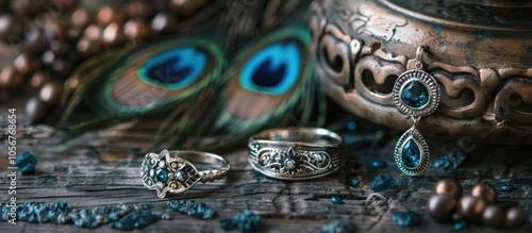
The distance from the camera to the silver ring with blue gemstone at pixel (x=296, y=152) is 27.5 cm.
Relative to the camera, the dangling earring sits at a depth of 26.7 cm.
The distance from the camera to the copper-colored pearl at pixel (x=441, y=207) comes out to 25.4 cm.
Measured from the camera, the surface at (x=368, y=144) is 30.0 cm away.
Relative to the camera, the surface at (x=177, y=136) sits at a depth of 30.0 cm.
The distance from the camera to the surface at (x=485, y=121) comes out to 26.3 cm.
